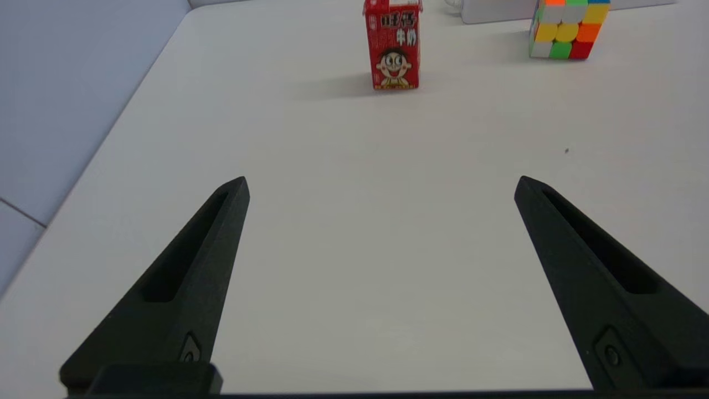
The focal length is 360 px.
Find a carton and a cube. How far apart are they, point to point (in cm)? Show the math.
Carton: pixel (393, 46), depth ≈ 33.9 cm
Cube: pixel (568, 27), depth ≈ 34.8 cm
Difference across the image ≈ 17.4 cm
Depth difference = 34.8 − 33.9 = 0.9 cm
Straight-line distance = √(difference across the image² + depth difference²) = √(17.4² + 0.9²) = 17.4 cm
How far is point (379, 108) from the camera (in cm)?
36.5
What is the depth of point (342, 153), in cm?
33.4
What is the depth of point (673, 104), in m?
0.319
